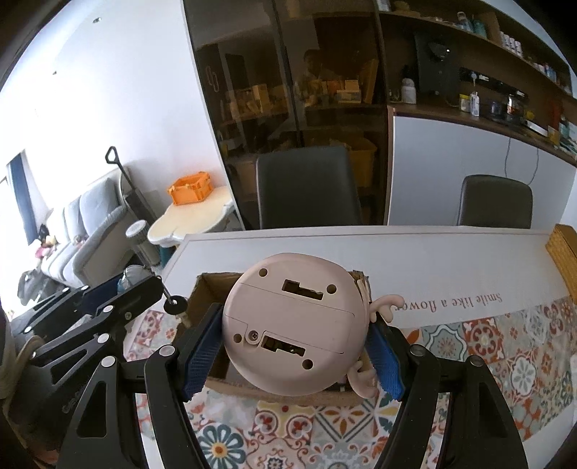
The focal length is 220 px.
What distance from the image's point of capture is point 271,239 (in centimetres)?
59.7

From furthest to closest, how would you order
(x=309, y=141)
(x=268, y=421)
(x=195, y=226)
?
(x=195, y=226)
(x=309, y=141)
(x=268, y=421)

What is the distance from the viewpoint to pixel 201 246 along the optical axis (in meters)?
0.630

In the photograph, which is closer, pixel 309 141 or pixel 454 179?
pixel 454 179

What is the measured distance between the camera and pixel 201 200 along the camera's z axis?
1422 mm

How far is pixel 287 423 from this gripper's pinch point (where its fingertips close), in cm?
26.5

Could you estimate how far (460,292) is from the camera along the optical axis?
366 mm

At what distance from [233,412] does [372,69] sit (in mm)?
1210

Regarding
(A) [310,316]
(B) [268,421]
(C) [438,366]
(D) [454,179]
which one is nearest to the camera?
(C) [438,366]

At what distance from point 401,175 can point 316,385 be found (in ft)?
3.302

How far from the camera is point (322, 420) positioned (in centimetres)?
25.9

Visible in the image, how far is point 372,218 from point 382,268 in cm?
88.1

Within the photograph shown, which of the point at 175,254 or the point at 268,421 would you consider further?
the point at 175,254

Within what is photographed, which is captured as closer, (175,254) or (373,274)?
(373,274)

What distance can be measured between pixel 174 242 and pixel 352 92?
49.77 inches

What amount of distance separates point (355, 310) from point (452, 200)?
3.723 ft

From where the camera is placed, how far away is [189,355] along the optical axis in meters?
0.072

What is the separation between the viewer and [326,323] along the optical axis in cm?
8.9

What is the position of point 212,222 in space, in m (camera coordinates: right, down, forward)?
(-0.450, -0.145, 1.197)

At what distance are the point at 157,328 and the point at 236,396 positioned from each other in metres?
0.260

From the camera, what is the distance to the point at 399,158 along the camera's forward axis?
0.826 meters

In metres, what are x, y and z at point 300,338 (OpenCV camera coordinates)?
(0.004, 0.038, 0.088)

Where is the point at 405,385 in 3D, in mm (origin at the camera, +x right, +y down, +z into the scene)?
(41, 49, 61)

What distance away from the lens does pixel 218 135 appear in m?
0.990

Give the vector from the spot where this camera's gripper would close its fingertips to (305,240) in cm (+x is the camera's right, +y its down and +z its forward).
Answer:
(3.3, -5.7, 44.2)

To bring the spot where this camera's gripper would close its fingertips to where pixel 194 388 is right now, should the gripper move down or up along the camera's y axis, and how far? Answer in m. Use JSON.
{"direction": "down", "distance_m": 0.017}

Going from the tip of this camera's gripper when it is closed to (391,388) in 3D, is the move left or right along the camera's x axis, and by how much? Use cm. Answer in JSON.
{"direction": "right", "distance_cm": 3.8}
